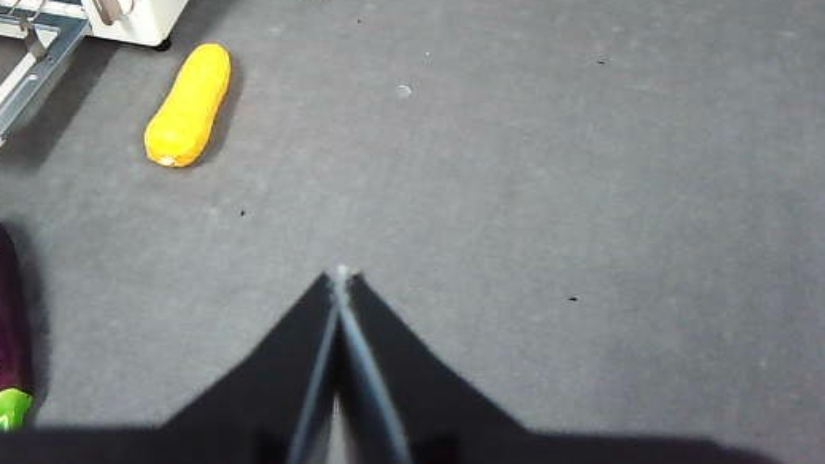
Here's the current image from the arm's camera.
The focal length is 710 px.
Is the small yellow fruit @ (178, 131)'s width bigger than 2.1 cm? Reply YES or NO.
YES
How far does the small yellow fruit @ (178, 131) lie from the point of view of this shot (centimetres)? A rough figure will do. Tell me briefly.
Seen from the camera, the small yellow fruit @ (178, 131) lies at a depth of 55 cm.
